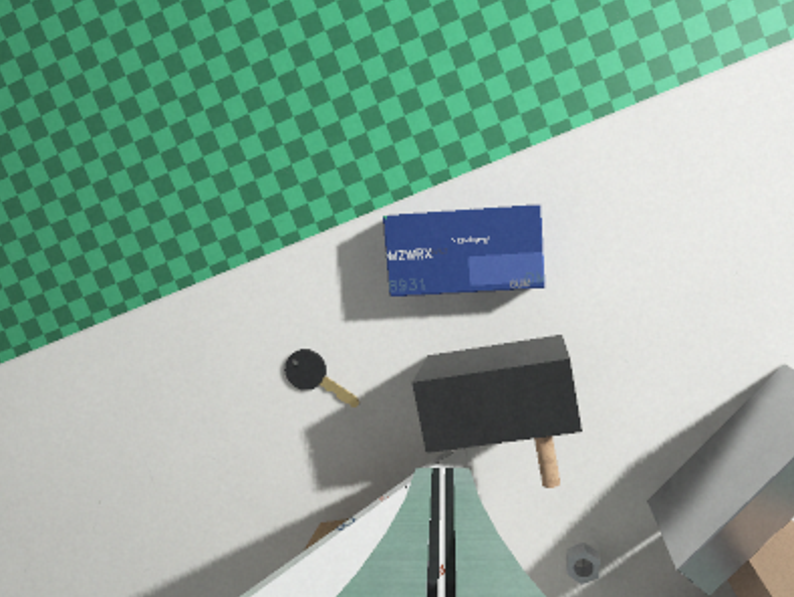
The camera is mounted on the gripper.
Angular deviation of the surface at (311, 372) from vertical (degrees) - 89 deg
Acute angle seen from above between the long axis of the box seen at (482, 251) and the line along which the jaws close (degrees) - 5 deg
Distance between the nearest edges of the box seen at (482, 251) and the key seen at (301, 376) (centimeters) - 6.5 centimetres
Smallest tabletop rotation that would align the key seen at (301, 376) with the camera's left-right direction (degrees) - 23 deg
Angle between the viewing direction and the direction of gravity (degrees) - 15 deg
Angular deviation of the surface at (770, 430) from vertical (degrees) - 0 deg
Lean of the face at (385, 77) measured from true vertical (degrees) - 90 deg
